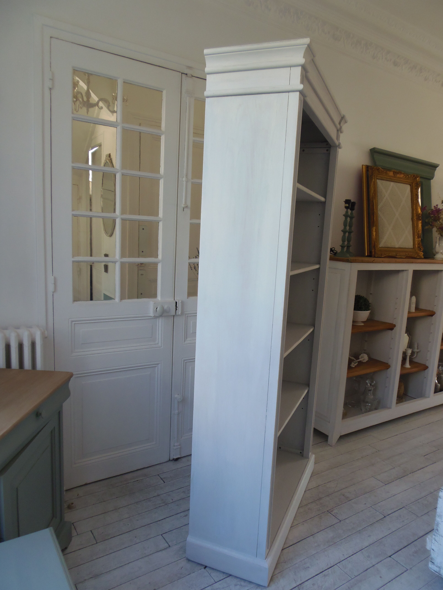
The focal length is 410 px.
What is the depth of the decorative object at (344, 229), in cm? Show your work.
Edge pixels: (345, 199), (343, 257)
Real span ≈ 40.2 cm
Apparent span = sqrt((345 - 343)^2 + (257 - 199)^2) = 58 px
Depth = focal length * real span / apparent span = 410 * 40.2 / 58 = 284.2 cm
